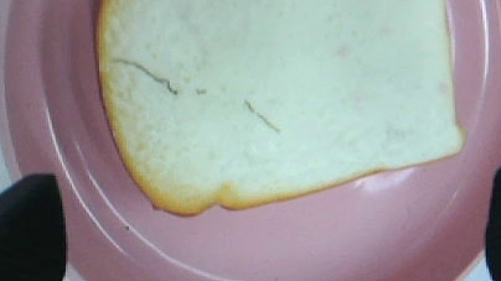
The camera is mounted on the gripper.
Input: How far away is the plate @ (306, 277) from the hand's fingertips? [centimeters] Format: JSON
Output: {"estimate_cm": 14.1}
